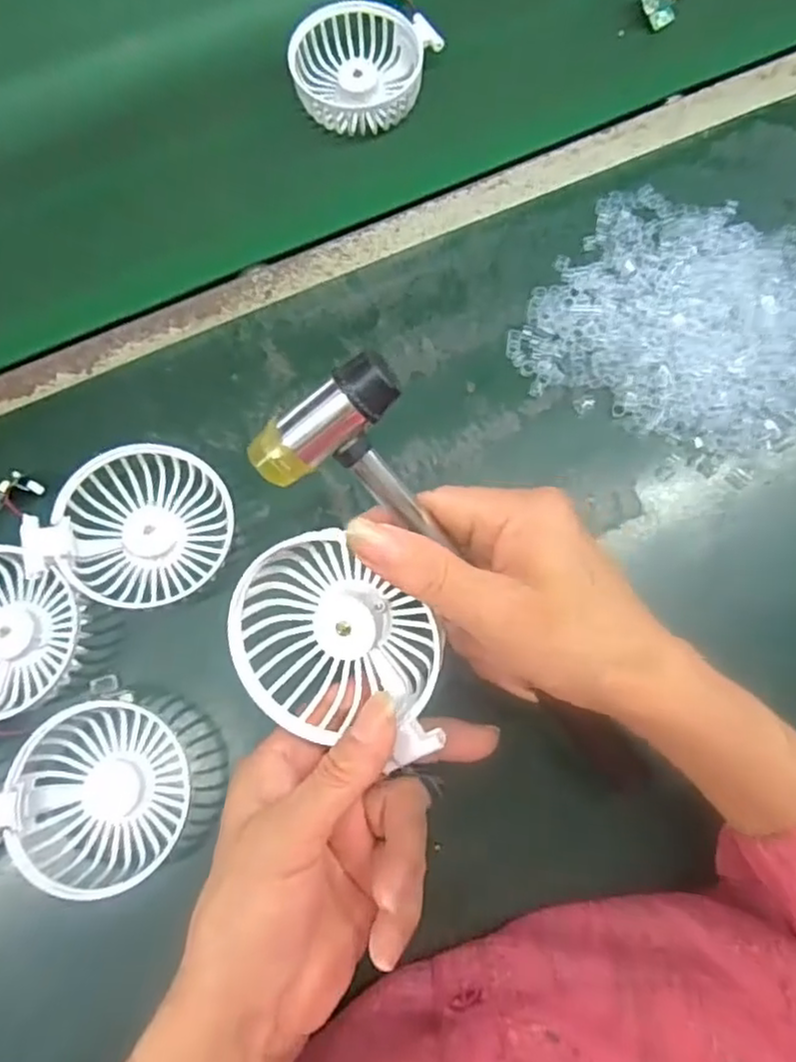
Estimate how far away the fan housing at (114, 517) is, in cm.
36.6
